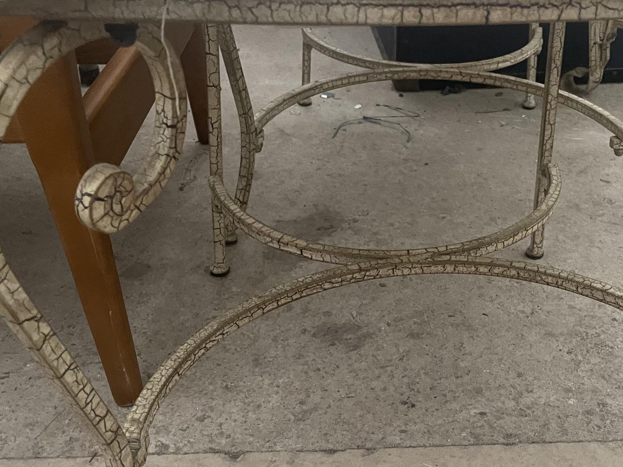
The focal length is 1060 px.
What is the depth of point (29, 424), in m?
1.079
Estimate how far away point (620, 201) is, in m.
1.505
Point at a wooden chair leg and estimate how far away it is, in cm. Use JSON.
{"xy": [79, 242], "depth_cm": 100.5}
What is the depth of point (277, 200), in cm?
149.5
